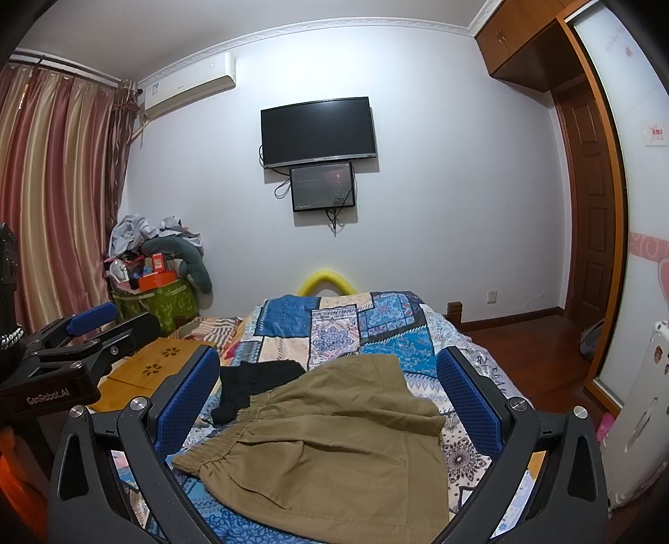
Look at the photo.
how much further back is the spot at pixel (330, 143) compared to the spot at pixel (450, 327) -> 0.8 m
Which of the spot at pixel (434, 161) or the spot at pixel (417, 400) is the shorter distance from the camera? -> the spot at pixel (417, 400)
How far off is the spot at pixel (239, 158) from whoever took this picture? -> 1.6 m
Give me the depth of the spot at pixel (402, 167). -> 1.5 m
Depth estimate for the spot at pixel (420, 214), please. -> 1.6 m
